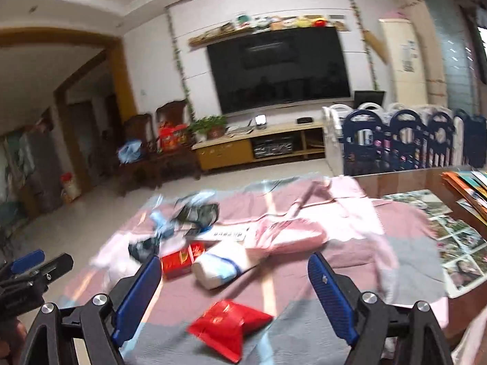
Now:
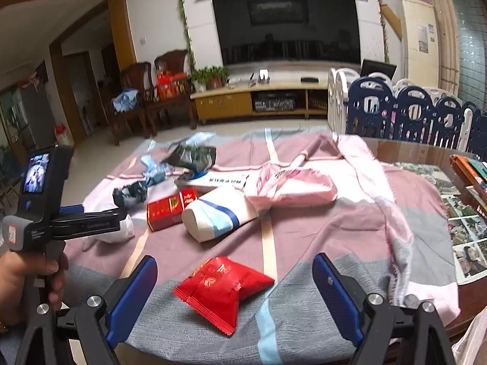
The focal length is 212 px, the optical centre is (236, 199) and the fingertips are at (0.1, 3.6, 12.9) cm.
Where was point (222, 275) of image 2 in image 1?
[228, 314]
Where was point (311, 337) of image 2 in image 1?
[303, 359]
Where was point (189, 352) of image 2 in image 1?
out of view
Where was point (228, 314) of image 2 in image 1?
[234, 345]
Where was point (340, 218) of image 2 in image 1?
[331, 258]
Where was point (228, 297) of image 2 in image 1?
[233, 332]
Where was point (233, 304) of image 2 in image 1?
[238, 337]
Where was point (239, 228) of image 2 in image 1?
[241, 275]
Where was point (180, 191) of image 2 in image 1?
[189, 245]
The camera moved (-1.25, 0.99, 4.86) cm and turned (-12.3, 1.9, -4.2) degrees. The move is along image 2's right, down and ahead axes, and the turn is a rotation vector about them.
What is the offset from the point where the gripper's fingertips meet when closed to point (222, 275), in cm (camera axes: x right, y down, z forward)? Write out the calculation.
Match in image 1: (228, 314)
Lens distortion: too large to triangulate
Depth by eye ≈ 19.2 cm
Right of the camera ≈ -1.4 cm
Down from the camera ≈ 7.3 cm
From the fingertips = (right, down, depth) - fingertips = (-1.4, 7.3, 19.2) - (0.1, 3.6, 12.9) = (-1.5, 3.7, 6.3) cm
Between the fingers? no
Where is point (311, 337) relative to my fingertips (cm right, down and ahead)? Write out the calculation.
Match in image 1: (303, 359)
Lens distortion: too large to triangulate
Depth by eye ≈ 14.6 cm
Right of the camera ≈ 6.5 cm
Down from the camera ≈ 11.9 cm
From the fingertips = (right, down, depth) - fingertips = (6.5, 11.9, 14.6) - (0.1, 3.6, 12.9) = (6.4, 8.3, 1.7) cm
Between the fingers? no
